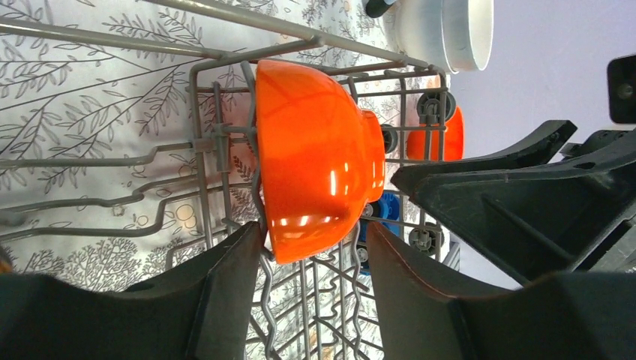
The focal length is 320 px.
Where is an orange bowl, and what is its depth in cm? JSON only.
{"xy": [321, 142], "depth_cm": 13.8}
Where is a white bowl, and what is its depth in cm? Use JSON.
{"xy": [418, 35], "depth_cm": 35.4}
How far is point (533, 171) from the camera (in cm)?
15.2
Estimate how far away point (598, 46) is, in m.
0.504
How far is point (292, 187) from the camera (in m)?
0.135
